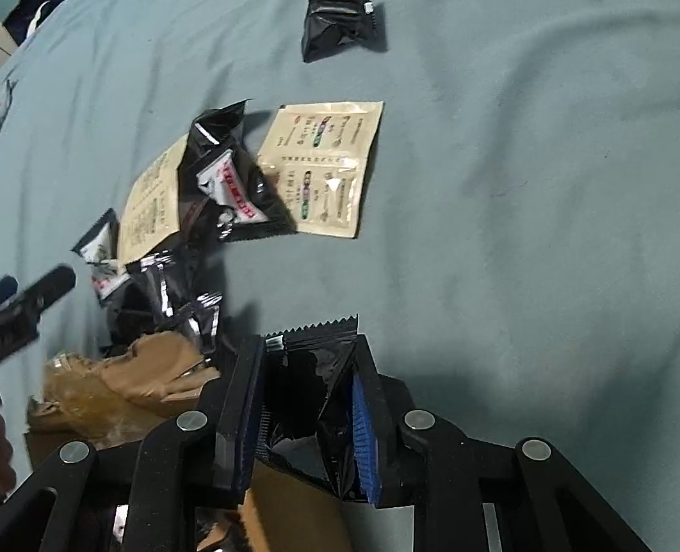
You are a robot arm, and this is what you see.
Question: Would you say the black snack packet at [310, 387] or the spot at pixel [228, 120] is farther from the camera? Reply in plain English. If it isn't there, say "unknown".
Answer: The spot at pixel [228, 120], by depth.

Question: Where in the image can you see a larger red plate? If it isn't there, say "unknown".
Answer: unknown

